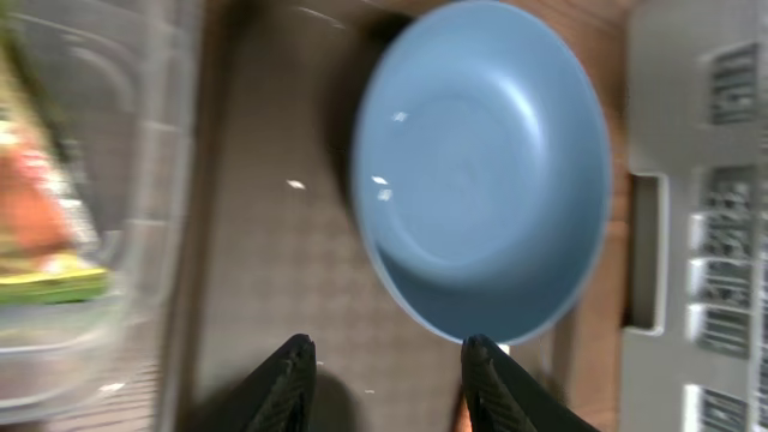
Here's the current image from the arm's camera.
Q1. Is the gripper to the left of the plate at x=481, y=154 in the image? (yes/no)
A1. Yes

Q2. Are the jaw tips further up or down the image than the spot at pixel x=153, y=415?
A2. Up

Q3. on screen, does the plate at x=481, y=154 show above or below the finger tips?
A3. Above

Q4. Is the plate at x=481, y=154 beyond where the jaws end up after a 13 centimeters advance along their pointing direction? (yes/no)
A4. Yes

